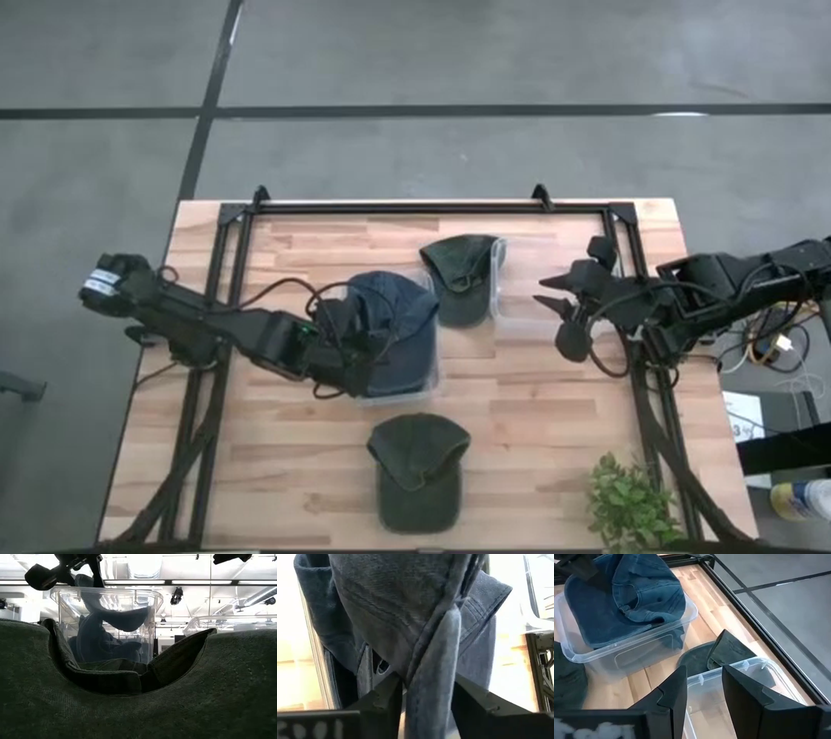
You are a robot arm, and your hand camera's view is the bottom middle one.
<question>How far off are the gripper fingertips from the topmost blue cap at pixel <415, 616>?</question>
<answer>About 4.7 cm.</answer>
